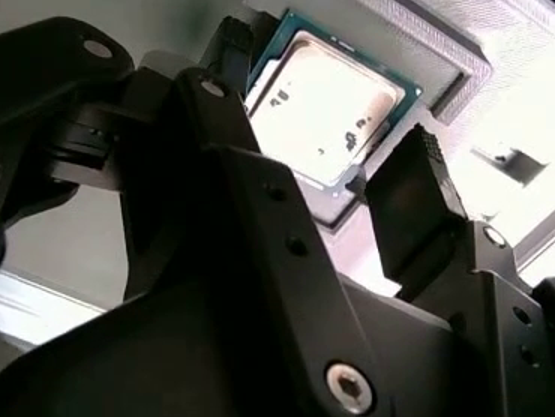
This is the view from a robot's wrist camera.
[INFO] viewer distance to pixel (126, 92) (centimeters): 11
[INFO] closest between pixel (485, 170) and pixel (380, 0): pixel (380, 0)
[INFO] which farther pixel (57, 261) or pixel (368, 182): pixel (57, 261)
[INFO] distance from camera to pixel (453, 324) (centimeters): 10
